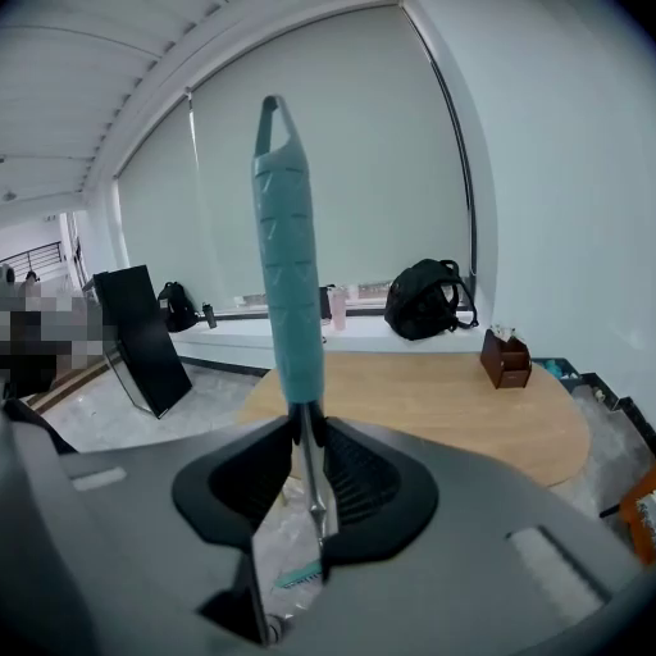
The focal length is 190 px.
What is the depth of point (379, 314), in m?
1.215
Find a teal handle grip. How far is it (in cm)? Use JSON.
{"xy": [282, 190], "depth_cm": 6.4}
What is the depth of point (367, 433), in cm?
8.1
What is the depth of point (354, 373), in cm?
62.5
